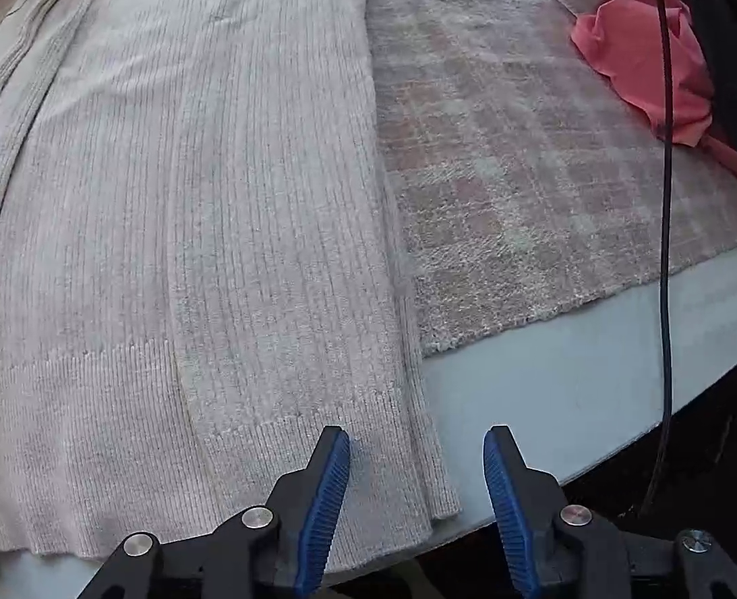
Which of point x=309, y=536 or point x=663, y=379 is the shorter distance from the camera?
Point x=309, y=536.

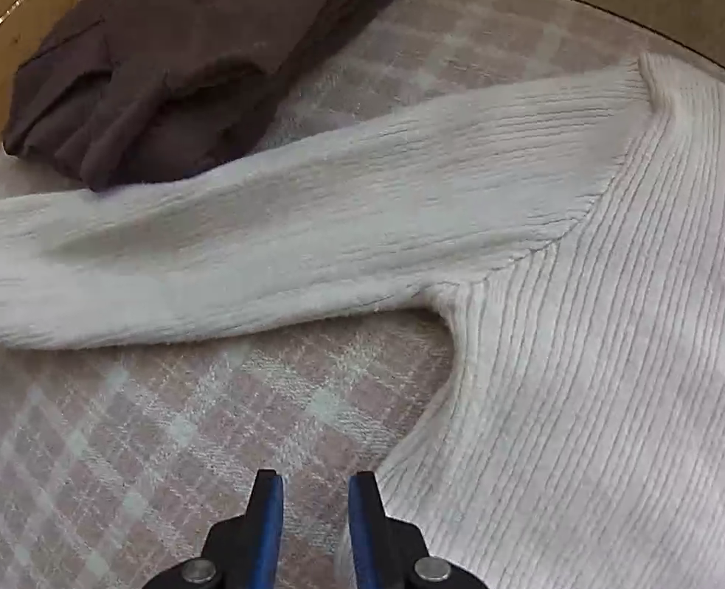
Which of point x=335, y=340 or point x=226, y=74 is the shorter distance from the camera?
Point x=335, y=340.

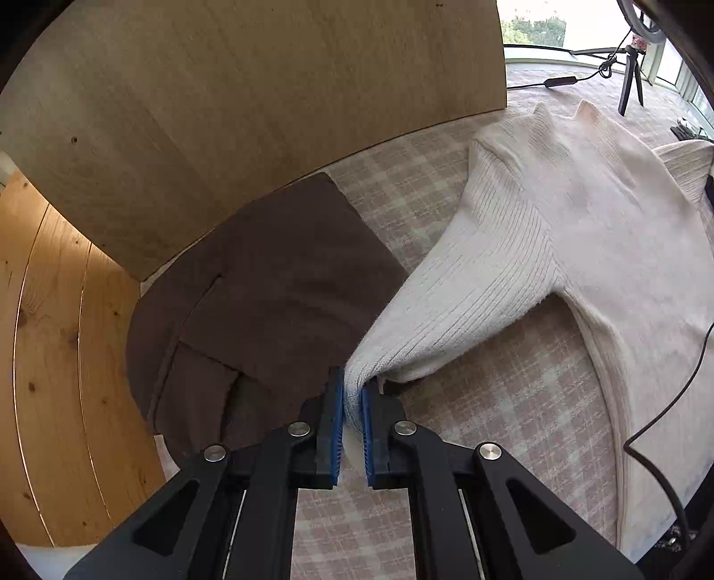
Which of point x=519, y=310 or point x=187, y=362 is the shorter distance from the camera?
Point x=519, y=310.

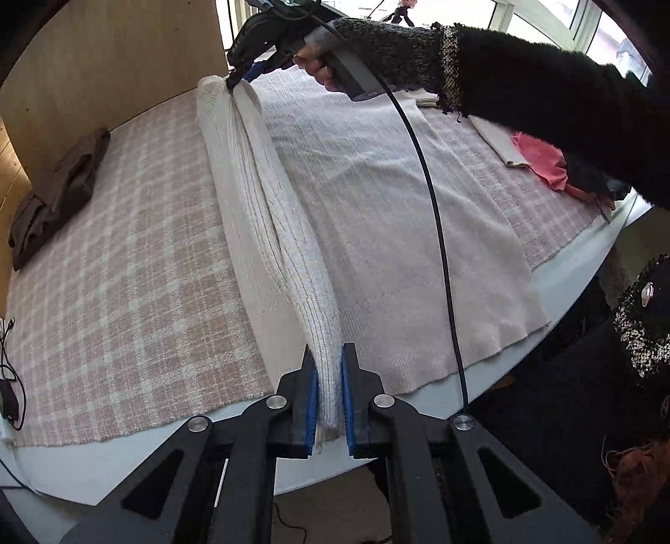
Which of point x=475, y=300 or point x=384, y=413 is the shorter distance from the camera?
Point x=384, y=413.

